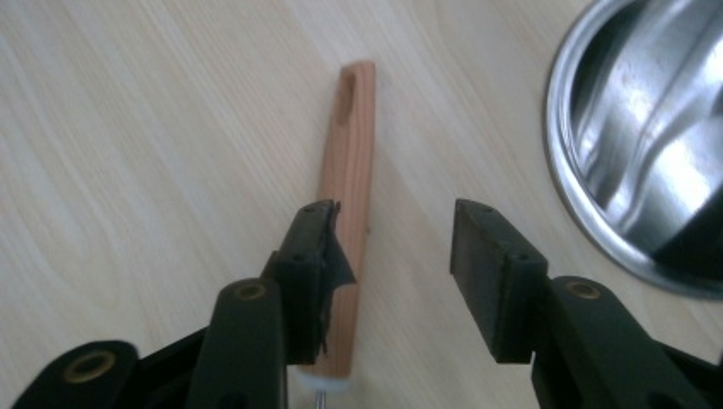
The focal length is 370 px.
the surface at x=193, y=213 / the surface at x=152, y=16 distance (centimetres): 8.6
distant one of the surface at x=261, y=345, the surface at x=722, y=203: surface at x=722, y=203
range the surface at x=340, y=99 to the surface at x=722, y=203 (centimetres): 16.7
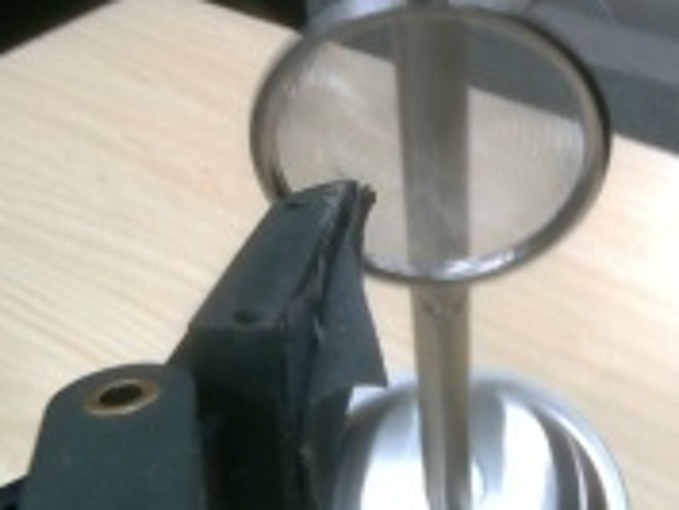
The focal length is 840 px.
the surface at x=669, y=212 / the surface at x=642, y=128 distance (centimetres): 126.5
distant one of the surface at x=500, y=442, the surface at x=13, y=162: surface at x=13, y=162
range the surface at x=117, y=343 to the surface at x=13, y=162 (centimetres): 18.0
